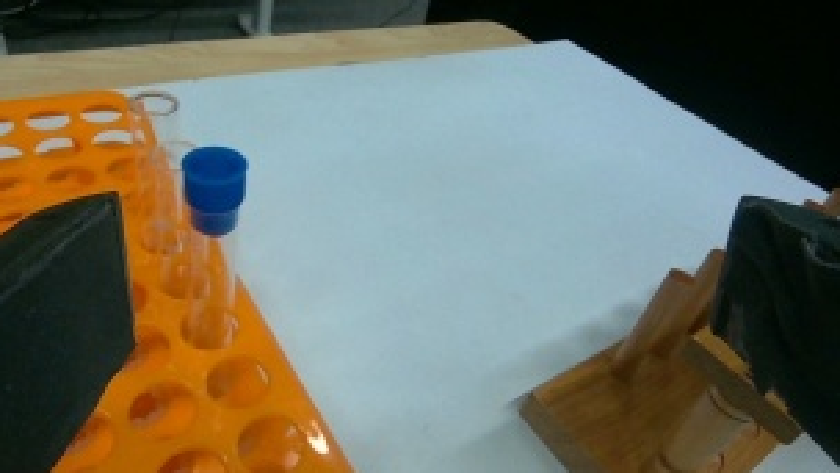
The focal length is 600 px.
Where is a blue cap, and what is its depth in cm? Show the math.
Pixel: (211, 164)
Edge pixels: (215, 147), (215, 236)
Size in pixels = 236 - 147 = 89 px
True size ≈ 2.3 cm
Depth = focal length × true size / size in pixels = 600 × 2.3 / 89 = 15.5 cm
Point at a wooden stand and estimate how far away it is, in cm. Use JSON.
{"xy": [659, 452], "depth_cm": 21.2}
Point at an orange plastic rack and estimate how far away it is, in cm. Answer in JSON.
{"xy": [203, 446], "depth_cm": 16.1}
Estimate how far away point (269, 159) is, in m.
0.355
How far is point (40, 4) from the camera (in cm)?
177.2
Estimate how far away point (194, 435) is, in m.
0.164
